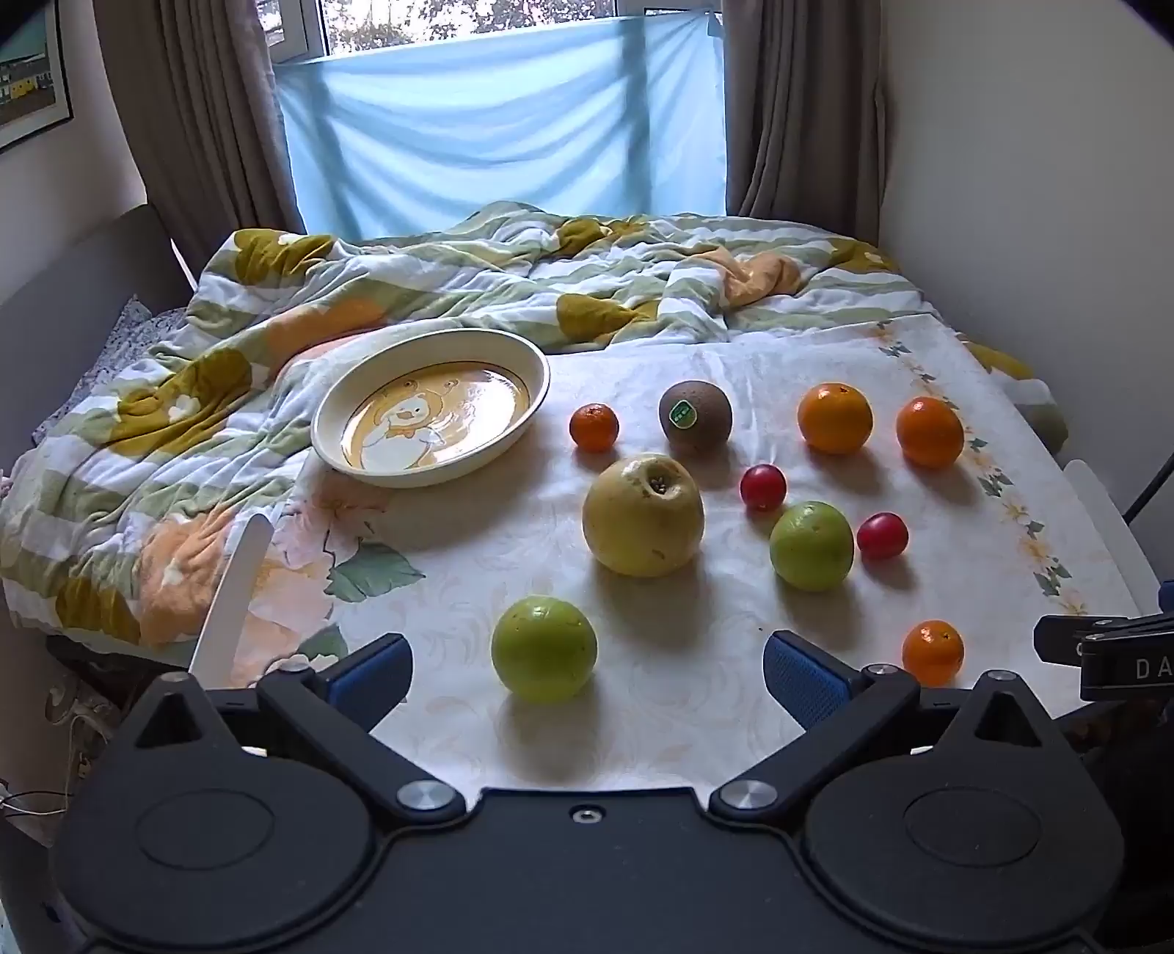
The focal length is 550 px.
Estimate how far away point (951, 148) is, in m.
0.804
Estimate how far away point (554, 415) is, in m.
0.427
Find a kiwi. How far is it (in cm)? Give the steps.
Location: (695, 409)
Edge pixels: (659, 416), (731, 416)
Span in pixels = 731 - 659 = 72 px
True span ≈ 5.1 cm
Depth = focal length * true span / span in pixels = 550 * 5.1 / 72 = 39.0 cm
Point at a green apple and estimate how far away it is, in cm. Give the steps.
Location: (544, 647)
Edge pixels: (544, 596), (544, 702)
Span in pixels = 702 - 596 = 106 px
True span ≈ 5.1 cm
Depth = focal length * true span / span in pixels = 550 * 5.1 / 106 = 26.5 cm
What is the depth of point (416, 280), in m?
0.927
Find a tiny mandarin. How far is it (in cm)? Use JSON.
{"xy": [833, 412], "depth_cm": 35.3}
